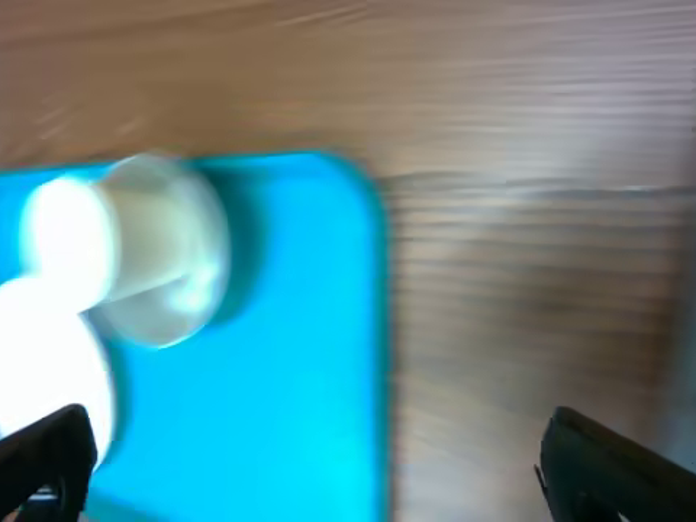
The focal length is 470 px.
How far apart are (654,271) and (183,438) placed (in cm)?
32.6

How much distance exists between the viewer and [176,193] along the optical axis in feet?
0.961

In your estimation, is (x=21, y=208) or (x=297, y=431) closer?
(x=297, y=431)

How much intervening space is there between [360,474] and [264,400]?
0.257ft

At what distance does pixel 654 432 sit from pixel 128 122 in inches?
14.80

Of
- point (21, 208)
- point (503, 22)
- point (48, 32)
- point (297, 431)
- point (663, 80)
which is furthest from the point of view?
point (21, 208)

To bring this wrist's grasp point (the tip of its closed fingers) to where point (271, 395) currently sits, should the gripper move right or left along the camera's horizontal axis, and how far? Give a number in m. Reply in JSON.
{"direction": "left", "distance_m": 0.045}

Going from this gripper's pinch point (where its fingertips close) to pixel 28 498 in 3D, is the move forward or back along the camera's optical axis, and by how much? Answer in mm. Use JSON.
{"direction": "back", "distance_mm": 23}

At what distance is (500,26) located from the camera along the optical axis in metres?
0.232

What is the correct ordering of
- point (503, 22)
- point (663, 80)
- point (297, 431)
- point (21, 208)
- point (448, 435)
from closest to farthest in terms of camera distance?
1. point (663, 80)
2. point (503, 22)
3. point (448, 435)
4. point (297, 431)
5. point (21, 208)

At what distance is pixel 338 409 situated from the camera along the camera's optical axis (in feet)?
0.964

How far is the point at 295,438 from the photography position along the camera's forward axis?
31.1 cm

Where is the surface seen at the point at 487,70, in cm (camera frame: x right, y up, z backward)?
(6.9, 9.5, -23.7)

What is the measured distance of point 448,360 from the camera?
26.4cm

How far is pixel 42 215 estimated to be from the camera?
26.2cm

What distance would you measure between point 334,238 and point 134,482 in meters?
0.286

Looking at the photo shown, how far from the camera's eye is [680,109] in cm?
20.9

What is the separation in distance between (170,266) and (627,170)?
0.257m

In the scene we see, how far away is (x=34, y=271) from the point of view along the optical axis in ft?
1.343

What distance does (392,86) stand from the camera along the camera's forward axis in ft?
0.844

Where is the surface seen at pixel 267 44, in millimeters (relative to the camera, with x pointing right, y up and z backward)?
(-50, 133, -285)

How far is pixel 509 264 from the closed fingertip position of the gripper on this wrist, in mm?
177

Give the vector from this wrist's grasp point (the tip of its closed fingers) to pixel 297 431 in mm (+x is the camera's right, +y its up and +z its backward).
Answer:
(-27, -78, -214)

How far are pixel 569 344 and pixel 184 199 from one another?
235 mm

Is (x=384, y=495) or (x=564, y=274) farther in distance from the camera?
(x=384, y=495)

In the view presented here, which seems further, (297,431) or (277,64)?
(297,431)

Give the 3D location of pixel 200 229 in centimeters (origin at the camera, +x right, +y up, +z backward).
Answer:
(-9.6, 2.0, -30.1)
